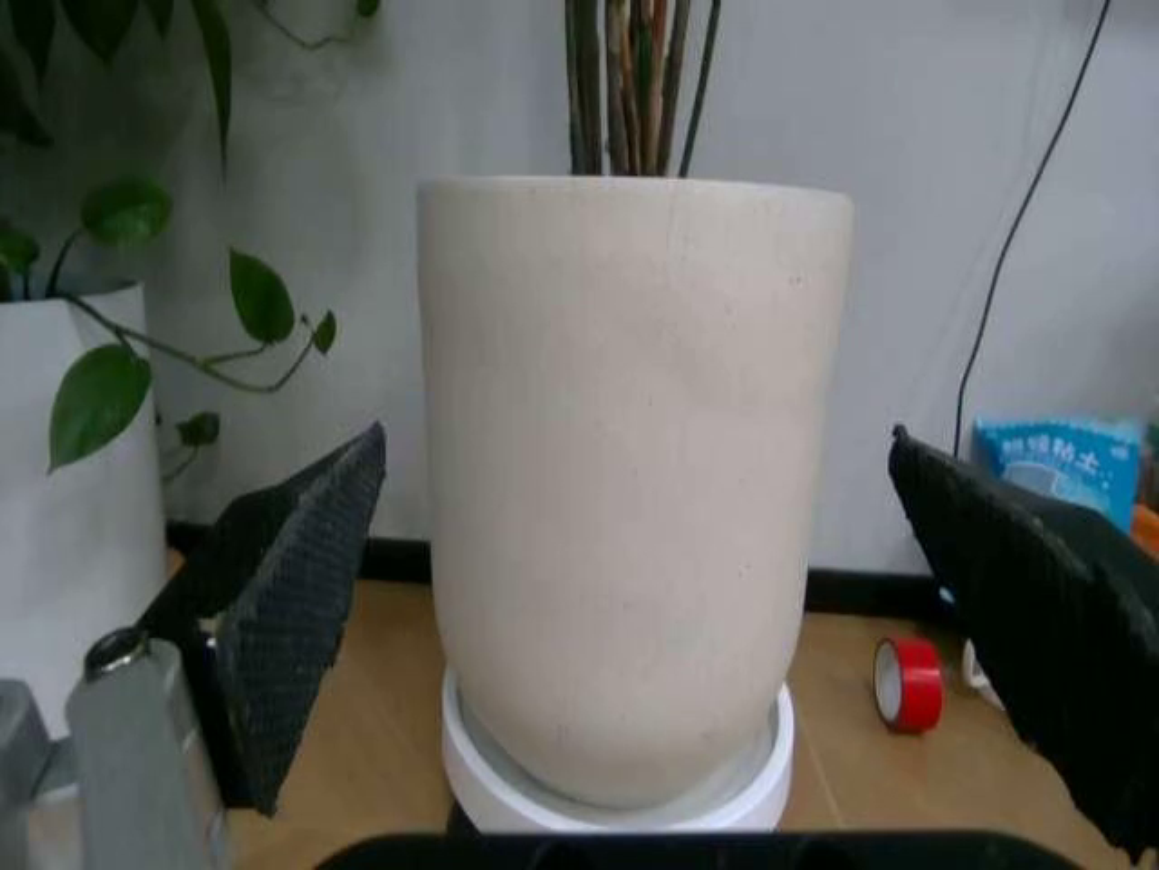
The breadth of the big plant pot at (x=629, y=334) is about 339 mm.
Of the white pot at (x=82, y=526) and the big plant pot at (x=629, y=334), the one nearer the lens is the big plant pot.
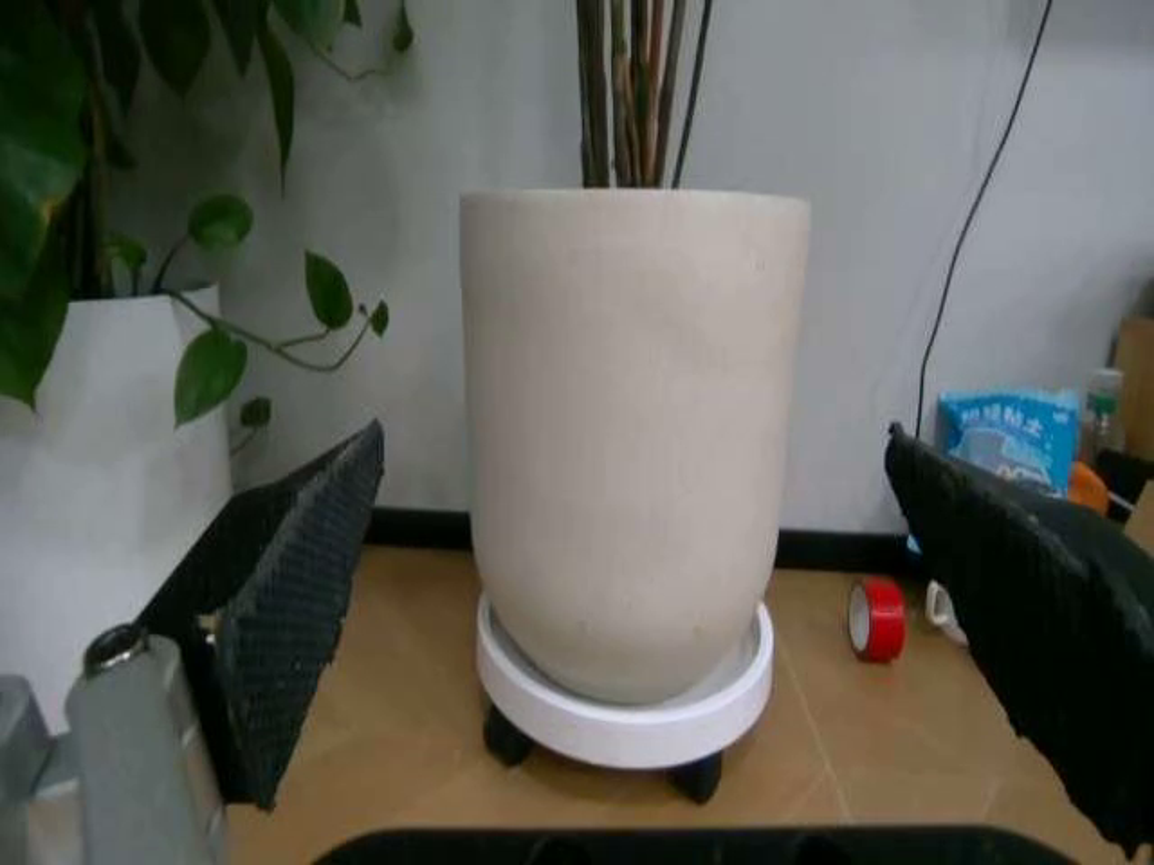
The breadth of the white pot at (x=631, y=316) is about 347 mm.
